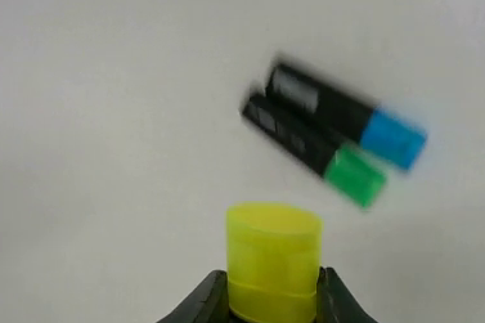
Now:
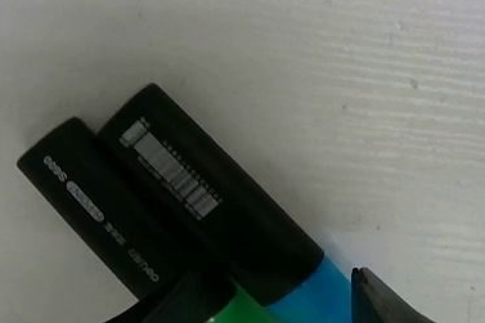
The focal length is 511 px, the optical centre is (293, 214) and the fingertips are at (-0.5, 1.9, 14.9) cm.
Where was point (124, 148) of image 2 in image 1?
[276, 94]
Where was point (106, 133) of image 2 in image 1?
[268, 89]
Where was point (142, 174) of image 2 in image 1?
[286, 99]
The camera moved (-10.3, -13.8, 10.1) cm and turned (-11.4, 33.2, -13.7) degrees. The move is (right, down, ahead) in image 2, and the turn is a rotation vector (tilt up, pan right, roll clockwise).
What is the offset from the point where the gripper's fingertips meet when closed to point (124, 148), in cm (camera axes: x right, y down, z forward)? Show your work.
Match in image 1: (276, 94)
Lens distortion: small
Without the rotation = (276, 94) rotated by (11.4, -33.2, 13.7) degrees = (-23, -104)
Shift in y = -104 - 148 = -252 px
Pixels from centre = -104 - 214 = -318 px
Depth = (focal length × move down - pixels from centre × move ahead) / shift = (511 × (-13.8) - (-318) × 10.1) / (-252) = (-7051.8 - (-3211.8)) / (-252) = -3840 / (-252) = 15.2 cm
Right of the camera = (x - centre x) × depth / focal length = (124 - 293) × 15.2 / 511 = -5.0 cm
Down from the camera = (y - centre y) × depth / focal length = (148 - 214) × 15.2 / 511 = -2.0 cm
Offset = (right, down, depth) - fingertips = (-5.0, -2.0, 15.2) - (-0.5, 1.9, 14.9) = (-4.5, -3.9, 0.3) cm
Between the fingers? no
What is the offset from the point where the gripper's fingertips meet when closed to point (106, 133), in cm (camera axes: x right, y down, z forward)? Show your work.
Match in image 1: (268, 89)
Lens distortion: small
Without the rotation = (268, 89) rotated by (11.4, -33.2, 13.7) degrees = (-34, -116)
Shift in y = -116 - 133 = -249 px
Pixels from centre = -116 - 214 = -330 px
Depth = (focal length × move down - pixels from centre × move ahead) / shift = (511 × (-13.8) - (-330) × 10.1) / (-249) = (-7051.8 - (-3333)) / (-249) = -3718.8 / (-249) = 14.9 cm
Right of the camera = (x - centre x) × depth / focal length = (106 - 293) × 14.9 / 511 = -5.5 cm
Down from the camera = (y - centre y) × depth / focal length = (133 - 214) × 14.9 / 511 = -2.4 cm
Offset = (right, down, depth) - fingertips = (-5.5, -2.4, 14.9) - (-0.5, 1.9, 14.9) = (-5.0, -4.3, 0.0) cm
Between the fingers? no
